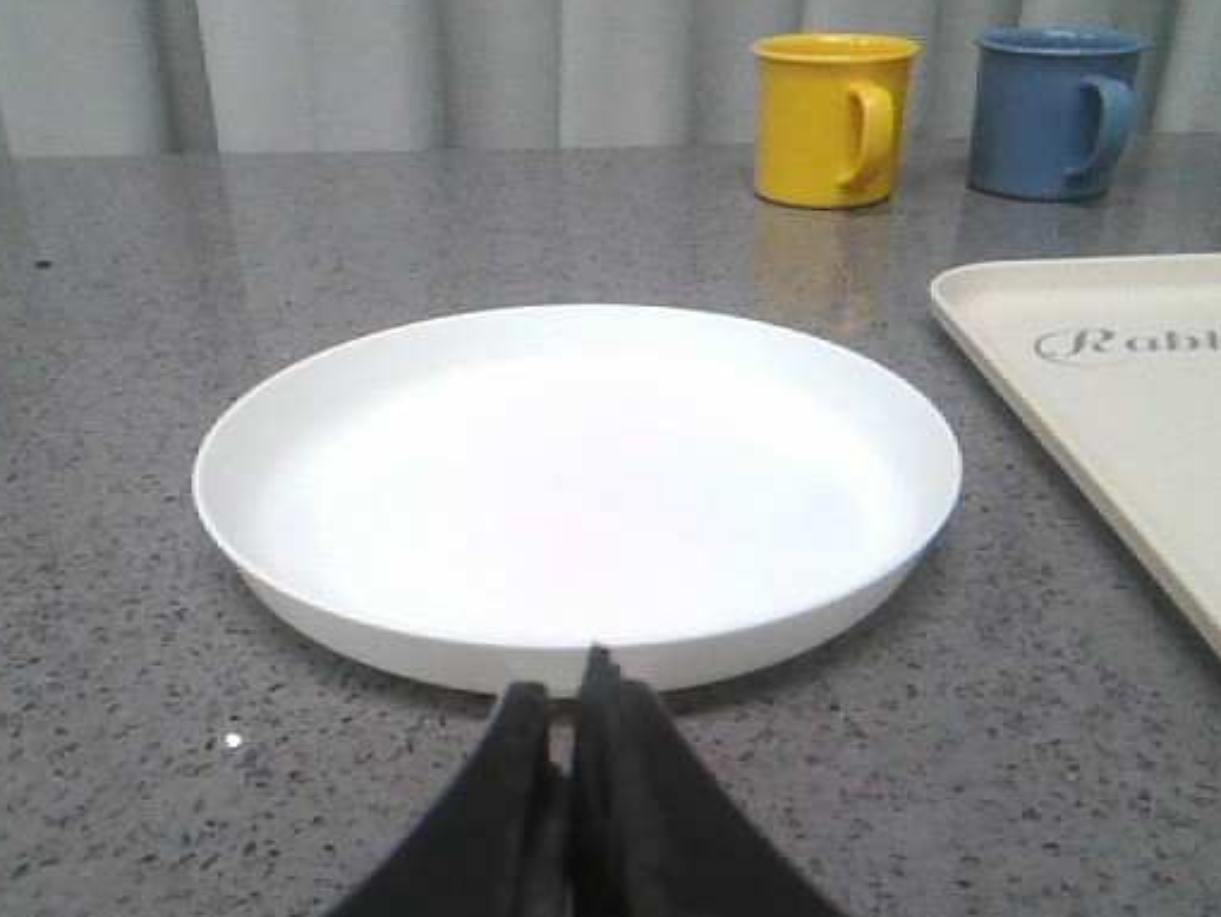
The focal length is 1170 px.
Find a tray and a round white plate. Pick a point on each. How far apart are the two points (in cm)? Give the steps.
Tray: at (1181, 381), depth ≈ 35.8 cm
Round white plate: at (477, 496), depth ≈ 30.7 cm
Offset across the image ≈ 21.2 cm
Depth offset = 35.8 − 30.7 = 5.1 cm
Distance = √(offset across the image² + depth offset²) = √(21.2² + 5.1²) = 21.8 cm
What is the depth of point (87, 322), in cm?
43.9
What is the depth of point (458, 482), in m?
0.314
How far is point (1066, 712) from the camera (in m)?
0.226
